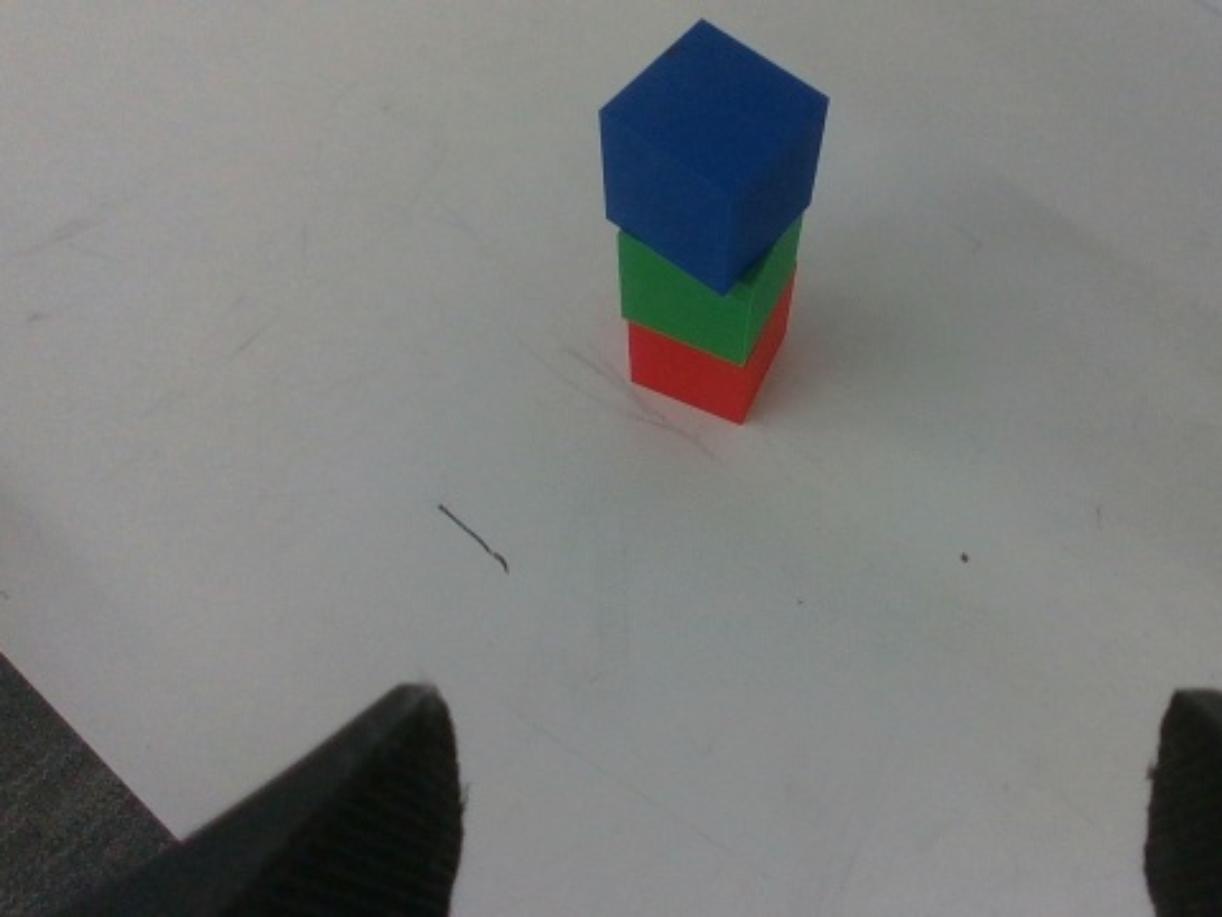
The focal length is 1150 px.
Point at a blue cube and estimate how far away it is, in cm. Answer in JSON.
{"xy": [711, 126], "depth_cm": 35.1}
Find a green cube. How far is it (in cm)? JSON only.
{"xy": [716, 322], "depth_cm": 41.0}
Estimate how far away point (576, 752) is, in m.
0.400
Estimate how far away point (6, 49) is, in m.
0.526
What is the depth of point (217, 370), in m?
0.458
